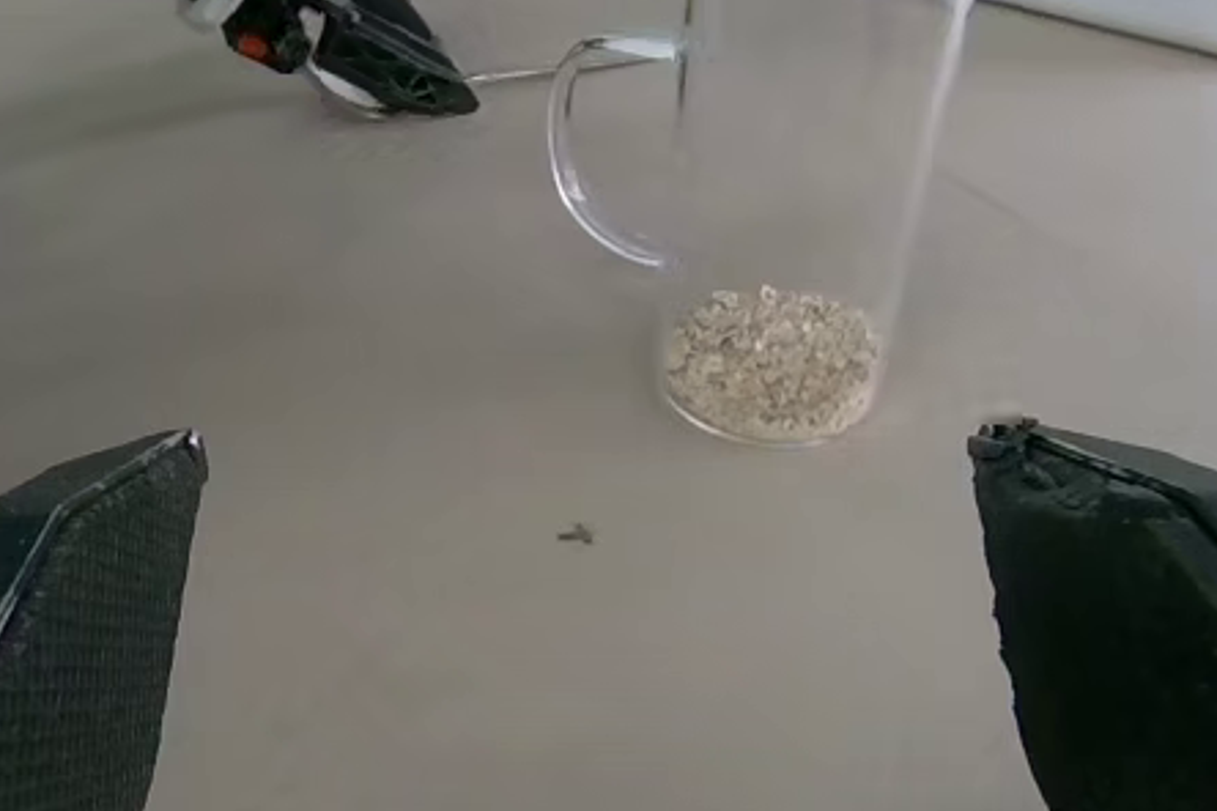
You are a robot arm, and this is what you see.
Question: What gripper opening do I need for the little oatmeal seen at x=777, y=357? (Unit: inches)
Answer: 1.5 inches.

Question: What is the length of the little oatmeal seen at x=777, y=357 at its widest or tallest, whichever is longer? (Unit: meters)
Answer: 0.052 meters.

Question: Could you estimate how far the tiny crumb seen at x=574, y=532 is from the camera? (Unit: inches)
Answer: 9.5 inches.

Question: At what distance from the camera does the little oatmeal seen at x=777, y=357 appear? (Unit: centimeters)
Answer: 26.3 centimeters.

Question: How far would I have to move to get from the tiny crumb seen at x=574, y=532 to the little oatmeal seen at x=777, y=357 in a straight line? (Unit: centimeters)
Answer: 6.8 centimeters.

